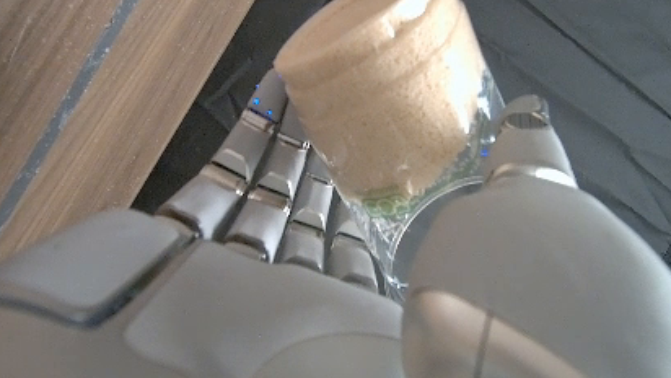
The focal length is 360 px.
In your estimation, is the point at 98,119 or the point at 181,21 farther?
the point at 181,21

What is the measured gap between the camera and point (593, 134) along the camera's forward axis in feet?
2.000

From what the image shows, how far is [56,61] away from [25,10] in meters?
0.044

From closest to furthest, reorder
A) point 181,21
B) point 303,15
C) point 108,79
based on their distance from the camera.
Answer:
point 108,79 < point 181,21 < point 303,15

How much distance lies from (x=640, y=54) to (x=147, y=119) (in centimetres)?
76.8

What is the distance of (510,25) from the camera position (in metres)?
0.569

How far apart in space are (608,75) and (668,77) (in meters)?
0.117

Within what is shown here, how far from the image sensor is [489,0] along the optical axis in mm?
561

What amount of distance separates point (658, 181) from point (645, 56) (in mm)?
208

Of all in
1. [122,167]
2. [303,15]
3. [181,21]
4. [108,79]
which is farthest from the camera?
[303,15]

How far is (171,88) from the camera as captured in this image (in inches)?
16.46

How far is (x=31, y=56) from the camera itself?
20.9 cm

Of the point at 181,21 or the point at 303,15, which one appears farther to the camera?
the point at 303,15

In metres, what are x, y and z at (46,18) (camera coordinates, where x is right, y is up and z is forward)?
(-0.159, 0.087, 0.203)

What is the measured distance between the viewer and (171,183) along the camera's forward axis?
1.803ft

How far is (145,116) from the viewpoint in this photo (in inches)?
15.60

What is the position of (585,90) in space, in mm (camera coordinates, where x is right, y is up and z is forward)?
(425, 155, 596)

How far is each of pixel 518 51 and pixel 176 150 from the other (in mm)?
557

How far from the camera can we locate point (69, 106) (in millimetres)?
265

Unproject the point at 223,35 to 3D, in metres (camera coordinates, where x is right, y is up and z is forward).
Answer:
(-0.146, 0.188, 0.477)

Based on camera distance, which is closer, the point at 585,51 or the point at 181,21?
the point at 181,21

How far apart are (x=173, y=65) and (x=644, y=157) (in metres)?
0.762

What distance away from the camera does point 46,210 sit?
32.1cm
